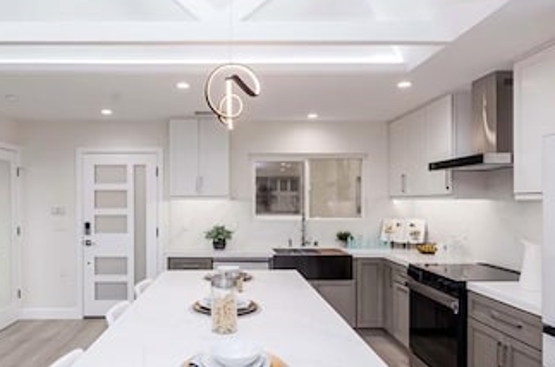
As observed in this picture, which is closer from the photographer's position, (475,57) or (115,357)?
(115,357)

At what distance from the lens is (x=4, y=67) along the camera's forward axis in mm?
2992

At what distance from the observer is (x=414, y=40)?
2.62m

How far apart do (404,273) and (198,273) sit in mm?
2055

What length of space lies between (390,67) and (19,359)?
4.09 m

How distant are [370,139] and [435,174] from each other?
137cm

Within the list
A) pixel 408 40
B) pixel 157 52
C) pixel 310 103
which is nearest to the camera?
pixel 408 40

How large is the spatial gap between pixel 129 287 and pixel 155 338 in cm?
374

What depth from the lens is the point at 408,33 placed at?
2625 millimetres

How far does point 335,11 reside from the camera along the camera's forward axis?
341 centimetres

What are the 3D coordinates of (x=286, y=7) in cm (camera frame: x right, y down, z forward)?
(4, -132, 340)

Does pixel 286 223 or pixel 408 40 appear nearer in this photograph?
pixel 408 40

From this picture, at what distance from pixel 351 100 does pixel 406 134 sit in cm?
99

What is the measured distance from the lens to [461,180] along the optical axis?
13.0 feet

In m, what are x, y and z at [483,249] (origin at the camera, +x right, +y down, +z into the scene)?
(1.82, 0.61, 4.05)

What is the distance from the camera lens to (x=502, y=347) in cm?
270

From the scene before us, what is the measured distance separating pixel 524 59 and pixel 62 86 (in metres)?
3.44

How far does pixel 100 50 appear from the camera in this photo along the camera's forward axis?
3138mm

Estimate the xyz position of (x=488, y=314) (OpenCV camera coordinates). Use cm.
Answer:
(132, 85, 285)

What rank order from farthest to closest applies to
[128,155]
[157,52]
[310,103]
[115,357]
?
1. [128,155]
2. [310,103]
3. [157,52]
4. [115,357]

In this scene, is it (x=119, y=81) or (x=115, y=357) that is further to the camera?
(x=119, y=81)

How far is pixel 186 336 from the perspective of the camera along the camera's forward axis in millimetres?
1771

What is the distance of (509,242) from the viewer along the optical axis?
12.2 ft
